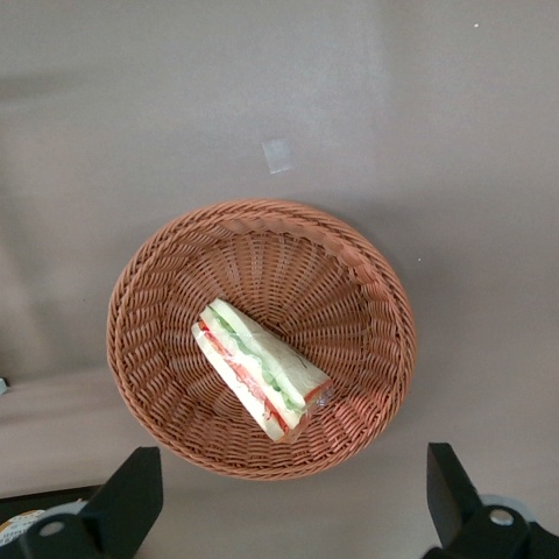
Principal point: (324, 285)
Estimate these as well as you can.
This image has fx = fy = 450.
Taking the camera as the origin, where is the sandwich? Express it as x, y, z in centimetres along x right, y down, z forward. [-4.0, 8.6, 39.3]
